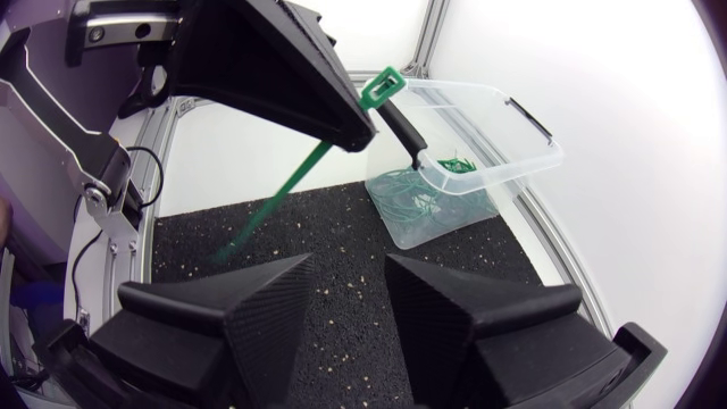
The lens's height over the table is 313 mm.
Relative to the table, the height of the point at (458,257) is 0 mm.
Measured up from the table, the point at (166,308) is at 254 mm.
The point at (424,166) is 173 mm above the table.
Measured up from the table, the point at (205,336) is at 250 mm.
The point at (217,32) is 292 mm above the table.
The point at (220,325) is 254 mm above the table.
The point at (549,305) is 269 mm above the table.
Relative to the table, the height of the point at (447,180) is 176 mm.
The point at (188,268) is 0 mm above the table.
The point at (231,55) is 283 mm above the table.
